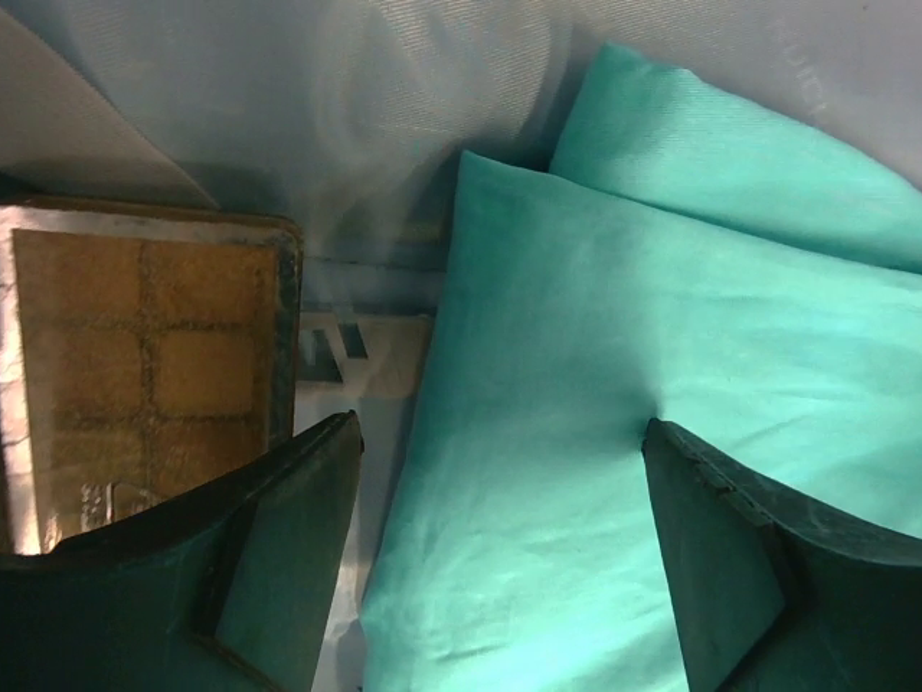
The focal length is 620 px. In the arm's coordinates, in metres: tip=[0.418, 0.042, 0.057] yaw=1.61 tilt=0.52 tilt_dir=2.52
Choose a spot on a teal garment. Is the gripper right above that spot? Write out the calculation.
Teal garment: pixel (703, 302)
Going straight down, the gripper lands at: (498, 424)
Gap right in the picture ≈ 0.045 m
Gap up in the picture ≈ 0.029 m
Picture right, in the arm's axes = (cos(yaw), sin(yaw)) = (cos(1.61), sin(1.61)) = (-0.039, 0.999)
Picture up, in the arm's axes = (-sin(yaw), cos(yaw)) = (-0.999, -0.039)
Move = gap right · picture right + gap up · picture up = 0.045 · (-0.039, 0.999) + 0.029 · (-0.999, -0.039) = (-0.031, 0.044) m
Goal = tip + move = (0.418, 0.042) + (-0.031, 0.044) = (0.387, 0.086) m
Length of the move = √((-0.031)² + 0.044²) = 0.054 m
Lined up (within 0.02 m)? 0.054 ≥ 0.02, so no
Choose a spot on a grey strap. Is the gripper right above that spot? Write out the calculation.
Grey strap: pixel (5, 107)
Going straight down, the gripper lands at: (498, 424)
Gap right in the picture ≈ -0.078 m
Gap up in the picture ≈ 0.074 m
Picture right, in the arm's axes = (cos(yaw), sin(yaw)) = (cos(1.61), sin(1.61)) = (-0.039, 0.999)
Picture up, in the arm's axes = (-sin(yaw), cos(yaw)) = (-0.999, -0.039)
Move = gap right · picture right + gap up · picture up = -0.078 · (-0.039, 0.999) + 0.074 · (-0.999, -0.039) = (-0.071, -0.081) m
Goal = tip + move = (0.418, 0.042) + (-0.071, -0.081) = (0.347, -0.039) m
Length of the move = √((-0.071)² + (-0.081)²) = 0.108 m
Lined up (within 0.02 m)? 0.108 ≥ 0.02, so no
